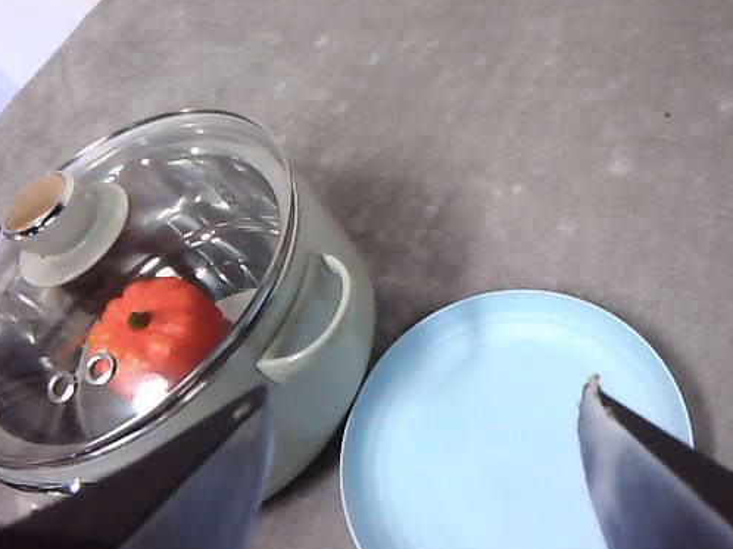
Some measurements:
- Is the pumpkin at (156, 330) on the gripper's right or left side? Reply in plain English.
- Easy: left.
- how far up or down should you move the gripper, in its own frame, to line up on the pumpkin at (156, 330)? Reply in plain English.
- Go 4.0 inches down.
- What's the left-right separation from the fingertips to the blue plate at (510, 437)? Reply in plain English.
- 2.0 inches to the right.
